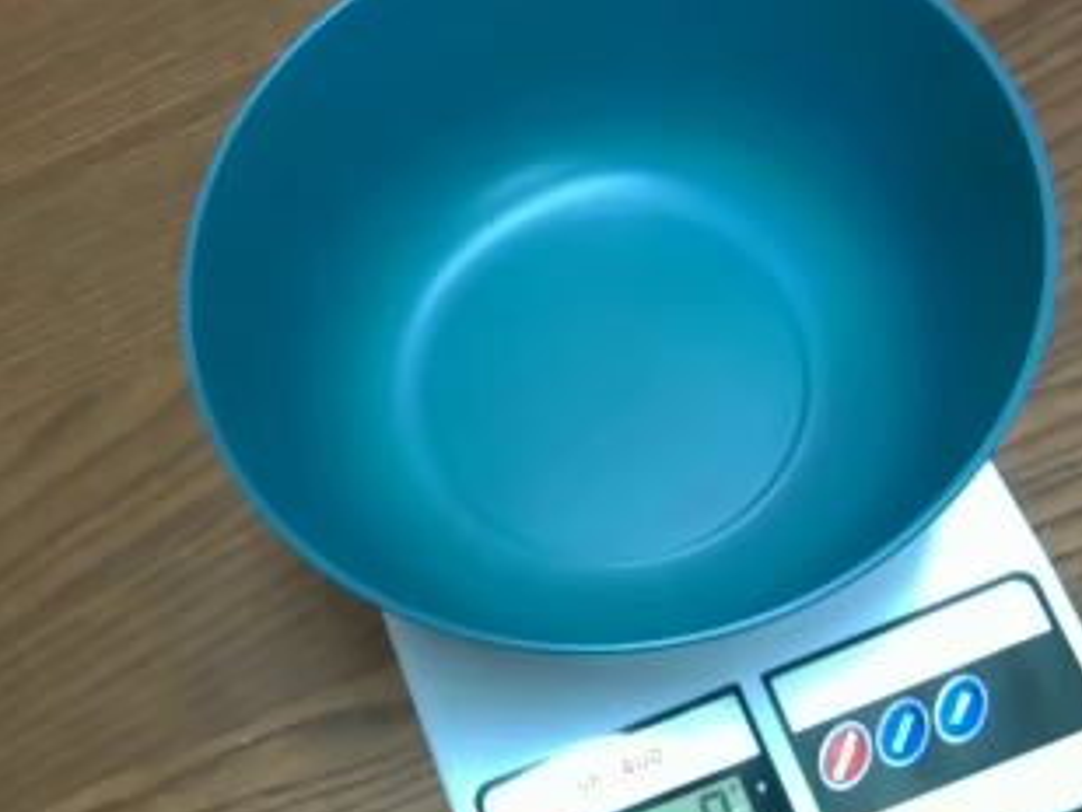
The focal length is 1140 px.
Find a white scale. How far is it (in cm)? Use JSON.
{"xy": [740, 796], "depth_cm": 26.4}
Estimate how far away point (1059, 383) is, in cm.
30.3
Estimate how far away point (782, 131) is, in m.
0.270
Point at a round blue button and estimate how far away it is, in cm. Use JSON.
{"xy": [964, 705], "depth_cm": 26.3}
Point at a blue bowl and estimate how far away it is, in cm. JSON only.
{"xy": [628, 232], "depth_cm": 29.1}
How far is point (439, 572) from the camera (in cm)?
25.7
